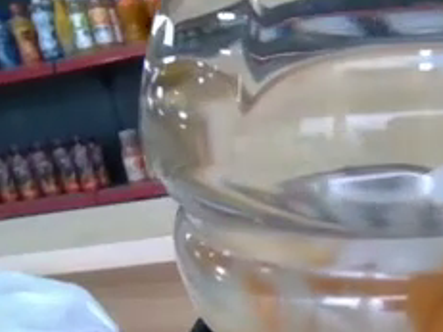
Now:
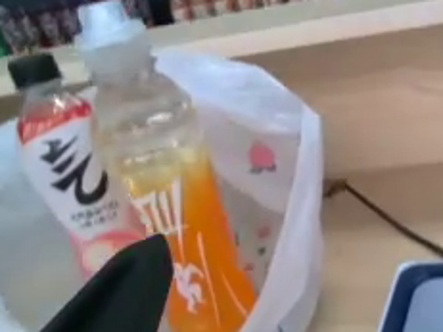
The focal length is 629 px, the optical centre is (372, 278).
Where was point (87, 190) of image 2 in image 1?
out of view
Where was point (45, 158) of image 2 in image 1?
out of view
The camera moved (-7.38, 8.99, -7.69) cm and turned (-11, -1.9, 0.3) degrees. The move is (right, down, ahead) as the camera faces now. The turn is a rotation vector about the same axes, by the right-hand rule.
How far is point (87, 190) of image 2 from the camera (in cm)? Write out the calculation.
Match in image 1: out of view, so can't triangulate
Depth ≈ 40.5 cm
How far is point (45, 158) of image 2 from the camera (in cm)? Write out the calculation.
Match in image 1: out of view, so can't triangulate
Depth ≈ 38.9 cm
